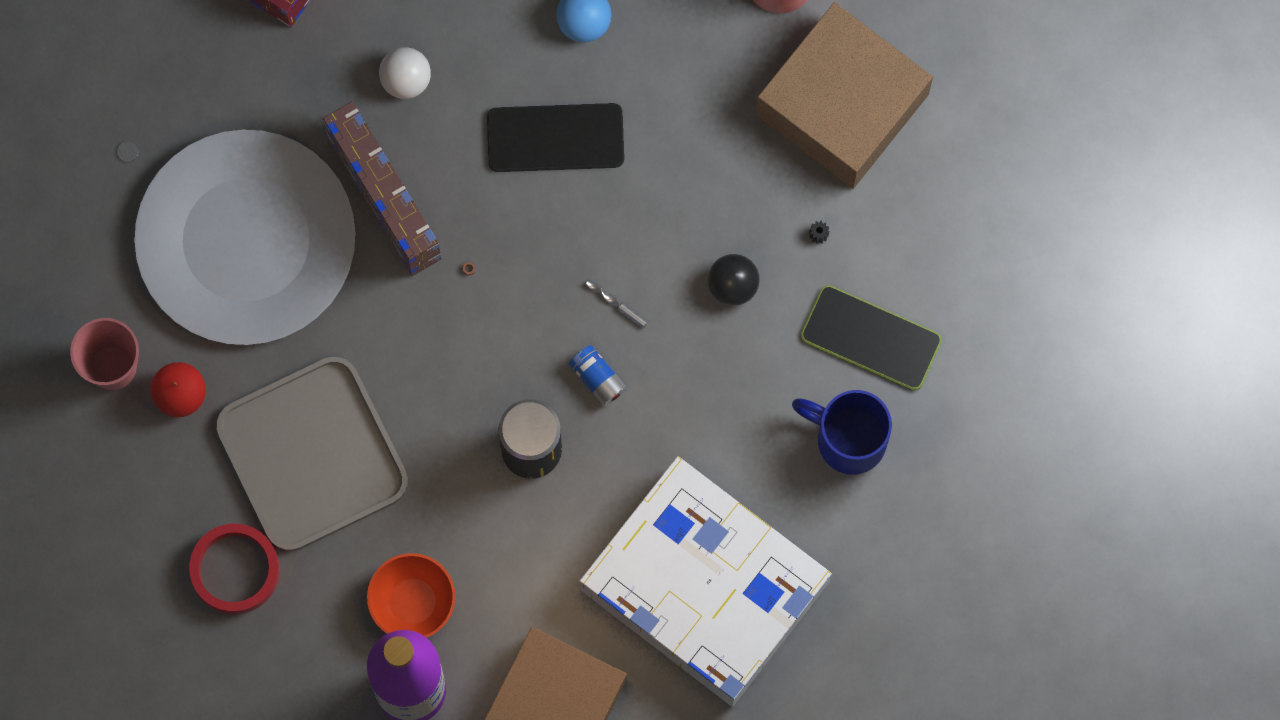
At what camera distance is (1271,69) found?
539.0cm

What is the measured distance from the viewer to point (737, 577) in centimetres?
521.0

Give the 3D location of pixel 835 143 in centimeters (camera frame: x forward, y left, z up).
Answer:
(528.7, -21.2, 23.5)

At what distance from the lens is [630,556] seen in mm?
5214

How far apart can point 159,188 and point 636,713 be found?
0.778m

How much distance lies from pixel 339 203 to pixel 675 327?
39.2cm

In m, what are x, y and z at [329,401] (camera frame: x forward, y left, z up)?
(5.308, 0.338, -0.045)

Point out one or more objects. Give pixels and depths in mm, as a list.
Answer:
- ball (583, 19): 5337 mm

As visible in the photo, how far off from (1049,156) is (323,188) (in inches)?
31.48

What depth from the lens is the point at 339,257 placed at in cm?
532.7

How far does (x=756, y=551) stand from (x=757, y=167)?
0.443 m

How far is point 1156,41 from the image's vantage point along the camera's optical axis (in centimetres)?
539.5

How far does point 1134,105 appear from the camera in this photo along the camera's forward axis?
5.381m

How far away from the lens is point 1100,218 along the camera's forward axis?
17.571 feet

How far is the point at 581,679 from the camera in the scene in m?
5.201
